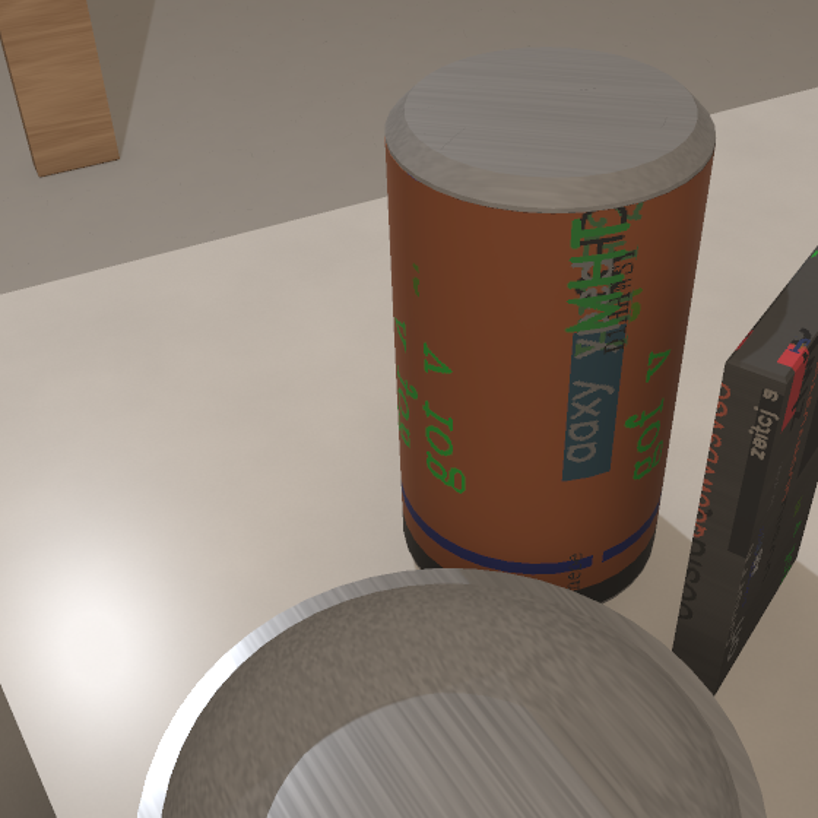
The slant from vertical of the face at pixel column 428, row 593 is 10°.
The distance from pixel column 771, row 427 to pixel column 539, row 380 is 5 cm.
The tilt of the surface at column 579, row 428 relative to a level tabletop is 90°.
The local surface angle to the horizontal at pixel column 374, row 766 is 0°.
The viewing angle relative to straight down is 50°.
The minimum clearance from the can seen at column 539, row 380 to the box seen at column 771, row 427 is 2 cm.
